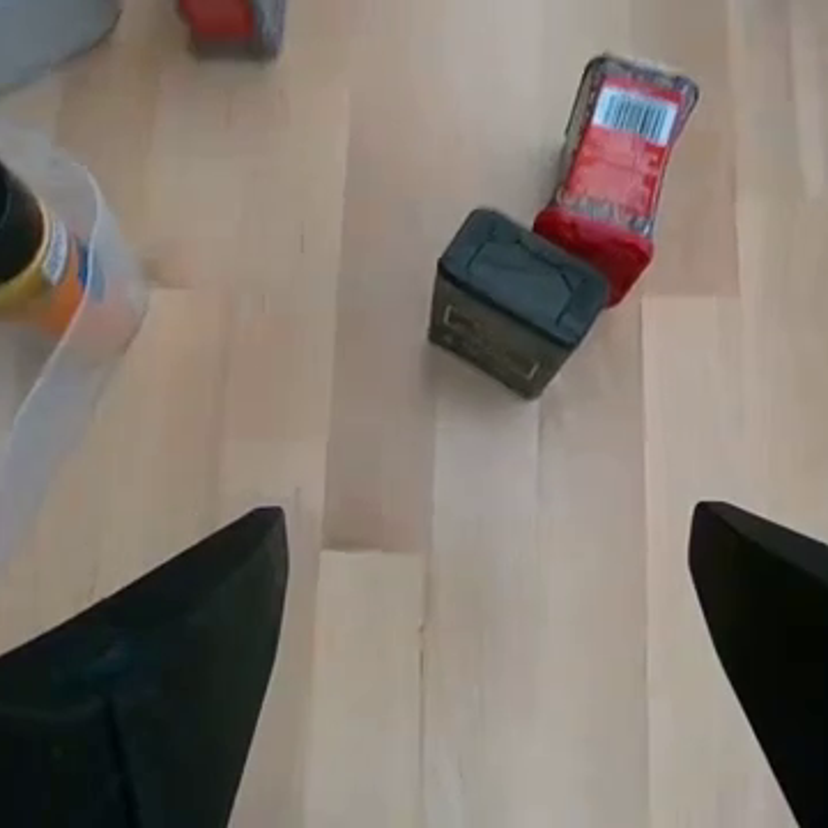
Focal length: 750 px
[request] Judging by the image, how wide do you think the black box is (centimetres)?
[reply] 5.6cm
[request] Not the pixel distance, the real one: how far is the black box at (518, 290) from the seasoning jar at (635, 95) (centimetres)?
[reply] 10.2cm
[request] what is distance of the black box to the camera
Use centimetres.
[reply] 26.2cm
